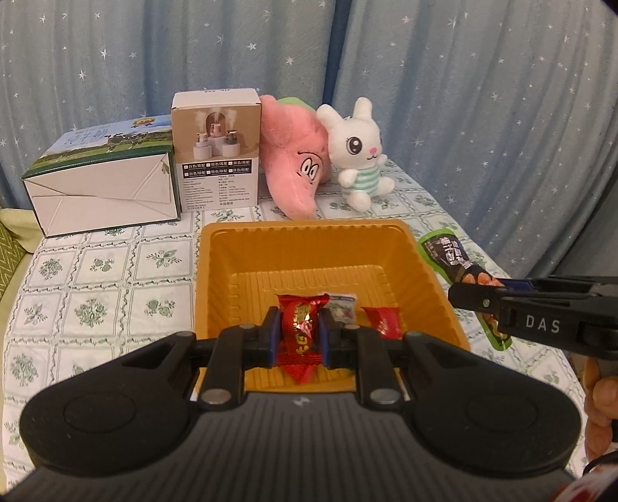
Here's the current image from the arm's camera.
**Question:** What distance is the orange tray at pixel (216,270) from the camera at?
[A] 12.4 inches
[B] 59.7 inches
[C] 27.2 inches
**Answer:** A

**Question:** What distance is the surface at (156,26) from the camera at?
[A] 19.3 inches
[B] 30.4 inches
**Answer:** A

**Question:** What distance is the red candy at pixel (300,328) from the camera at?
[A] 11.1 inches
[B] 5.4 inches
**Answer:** B

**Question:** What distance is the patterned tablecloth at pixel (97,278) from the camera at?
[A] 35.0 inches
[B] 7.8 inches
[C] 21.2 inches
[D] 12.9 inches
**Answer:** D

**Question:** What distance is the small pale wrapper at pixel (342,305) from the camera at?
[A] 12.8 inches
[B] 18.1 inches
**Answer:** A

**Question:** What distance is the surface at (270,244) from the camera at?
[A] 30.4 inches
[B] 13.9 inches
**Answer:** B

